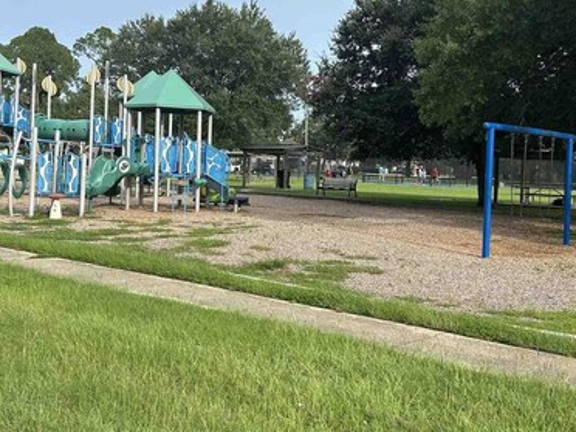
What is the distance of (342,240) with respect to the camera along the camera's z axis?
15.1 m

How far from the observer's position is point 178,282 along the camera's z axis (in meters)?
9.34

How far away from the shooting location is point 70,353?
5546 mm

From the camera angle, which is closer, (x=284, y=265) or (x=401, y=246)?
(x=284, y=265)

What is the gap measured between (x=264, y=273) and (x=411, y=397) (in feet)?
20.2

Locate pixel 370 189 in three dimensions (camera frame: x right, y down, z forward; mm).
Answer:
(5404, -1755, 50167)

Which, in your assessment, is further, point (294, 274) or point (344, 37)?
point (344, 37)

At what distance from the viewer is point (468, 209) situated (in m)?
28.2

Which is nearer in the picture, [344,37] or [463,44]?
[463,44]

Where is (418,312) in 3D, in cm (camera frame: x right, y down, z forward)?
(127, 93, 757)

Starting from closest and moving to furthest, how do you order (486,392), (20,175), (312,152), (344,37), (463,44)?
1. (486,392)
2. (463,44)
3. (20,175)
4. (344,37)
5. (312,152)

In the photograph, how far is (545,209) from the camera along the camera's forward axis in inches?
1167

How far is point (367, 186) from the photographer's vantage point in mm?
58034

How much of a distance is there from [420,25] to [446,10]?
30.9ft

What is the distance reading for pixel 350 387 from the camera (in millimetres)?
4855

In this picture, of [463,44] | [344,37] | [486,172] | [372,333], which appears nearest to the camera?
[372,333]

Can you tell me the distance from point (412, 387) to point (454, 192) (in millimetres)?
47093

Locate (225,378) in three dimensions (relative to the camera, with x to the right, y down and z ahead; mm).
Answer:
(-413, 1058, 5039)

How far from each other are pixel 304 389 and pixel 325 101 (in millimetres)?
28502

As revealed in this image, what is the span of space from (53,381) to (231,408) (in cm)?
124

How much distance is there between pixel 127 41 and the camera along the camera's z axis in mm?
51039

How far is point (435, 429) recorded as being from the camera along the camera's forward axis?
421 centimetres

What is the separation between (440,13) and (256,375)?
1739cm
